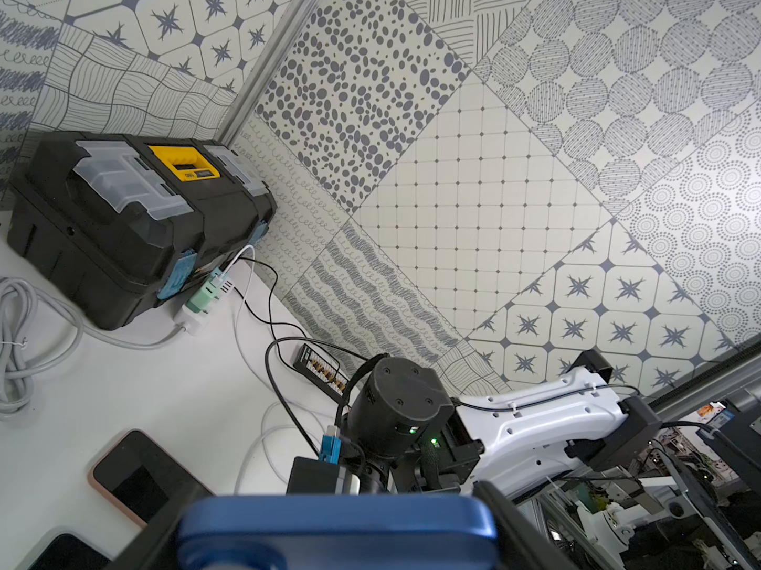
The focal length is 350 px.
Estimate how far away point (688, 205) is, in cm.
60.5
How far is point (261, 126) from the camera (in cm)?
83.3
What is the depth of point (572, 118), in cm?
62.4
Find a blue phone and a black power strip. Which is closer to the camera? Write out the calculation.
Blue phone: at (331, 560), depth ≈ 7.7 cm
Black power strip: at (310, 363), depth ≈ 76.6 cm
Compare the depths: 7.7 < 76.6
Answer: blue phone
